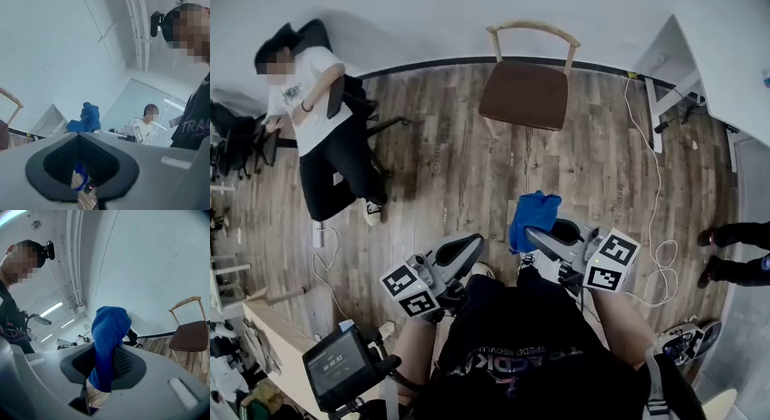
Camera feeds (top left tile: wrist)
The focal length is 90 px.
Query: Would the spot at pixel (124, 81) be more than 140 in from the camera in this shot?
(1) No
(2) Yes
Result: 1
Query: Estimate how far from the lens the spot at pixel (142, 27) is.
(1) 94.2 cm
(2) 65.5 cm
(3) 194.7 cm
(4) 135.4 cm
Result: 4
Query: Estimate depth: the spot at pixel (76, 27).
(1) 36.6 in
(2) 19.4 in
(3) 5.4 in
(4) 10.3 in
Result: 1
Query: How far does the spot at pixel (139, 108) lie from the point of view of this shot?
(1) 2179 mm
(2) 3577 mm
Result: 1
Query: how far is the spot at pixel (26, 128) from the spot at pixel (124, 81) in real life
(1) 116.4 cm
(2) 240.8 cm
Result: 2
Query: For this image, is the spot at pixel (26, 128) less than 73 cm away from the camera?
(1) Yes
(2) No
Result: 2
